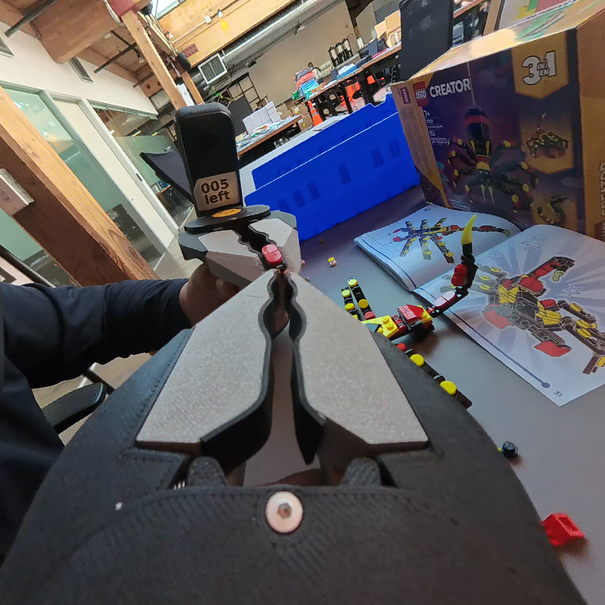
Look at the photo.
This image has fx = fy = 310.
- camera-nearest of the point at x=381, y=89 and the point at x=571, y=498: point at x=571, y=498
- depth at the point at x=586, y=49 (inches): 6
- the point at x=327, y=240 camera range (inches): 17
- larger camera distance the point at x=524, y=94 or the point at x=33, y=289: point at x=33, y=289
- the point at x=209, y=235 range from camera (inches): 9
